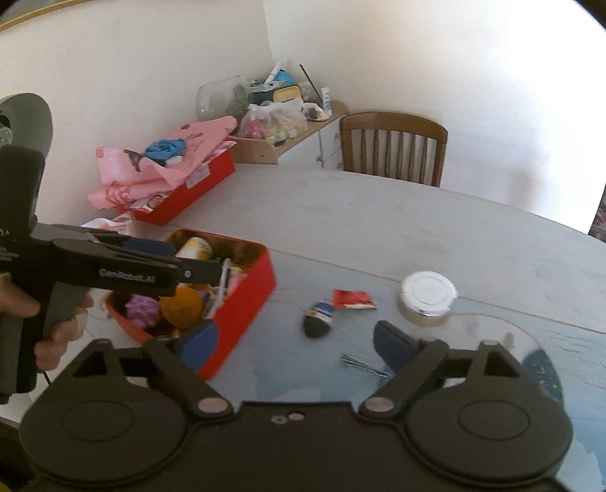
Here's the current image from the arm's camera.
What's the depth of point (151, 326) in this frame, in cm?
Around 33.1 centimeters.
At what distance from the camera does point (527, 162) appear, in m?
Around 0.844 meters.
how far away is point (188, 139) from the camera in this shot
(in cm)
Around 64.9 centimeters.
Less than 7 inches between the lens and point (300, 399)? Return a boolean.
False
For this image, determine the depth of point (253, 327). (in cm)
Around 34.9 centimeters.
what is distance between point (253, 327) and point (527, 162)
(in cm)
Around 124.0 centimeters.
